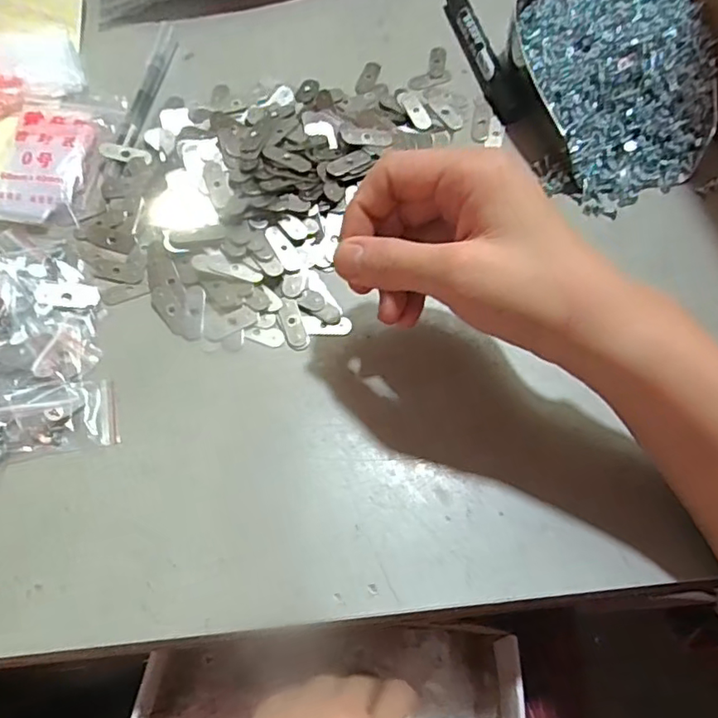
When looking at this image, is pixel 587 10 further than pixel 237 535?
Yes

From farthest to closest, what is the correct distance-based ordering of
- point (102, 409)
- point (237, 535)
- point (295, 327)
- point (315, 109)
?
point (315, 109) > point (295, 327) > point (102, 409) > point (237, 535)

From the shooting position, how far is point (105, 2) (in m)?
0.45

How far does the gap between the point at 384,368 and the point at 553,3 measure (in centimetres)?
29.9

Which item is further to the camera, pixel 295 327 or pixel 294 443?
pixel 295 327

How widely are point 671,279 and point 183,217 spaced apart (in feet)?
1.00

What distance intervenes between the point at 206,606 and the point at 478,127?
36.1 centimetres

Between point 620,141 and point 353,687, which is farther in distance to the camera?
point 620,141

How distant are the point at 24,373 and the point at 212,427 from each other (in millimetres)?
103

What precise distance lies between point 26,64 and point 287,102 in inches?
6.94

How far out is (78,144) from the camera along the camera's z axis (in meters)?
0.38

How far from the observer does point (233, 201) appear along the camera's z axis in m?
0.35

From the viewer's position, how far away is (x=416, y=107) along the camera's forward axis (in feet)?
1.39

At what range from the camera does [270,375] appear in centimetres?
31.8

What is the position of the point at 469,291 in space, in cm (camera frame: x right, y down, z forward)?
(4.5, -2.5, 24.1)

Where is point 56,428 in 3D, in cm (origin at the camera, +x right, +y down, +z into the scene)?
(-16.2, 3.9, 29.2)

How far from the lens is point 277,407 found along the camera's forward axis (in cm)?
30.9

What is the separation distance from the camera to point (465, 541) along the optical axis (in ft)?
0.92

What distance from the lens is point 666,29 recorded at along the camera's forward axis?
0.41 metres

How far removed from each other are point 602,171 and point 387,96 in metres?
0.16

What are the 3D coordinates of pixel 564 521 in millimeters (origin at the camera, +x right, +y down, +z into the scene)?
(106, 87, 288)

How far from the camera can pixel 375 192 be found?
0.28 m

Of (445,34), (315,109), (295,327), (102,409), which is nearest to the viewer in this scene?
(102,409)
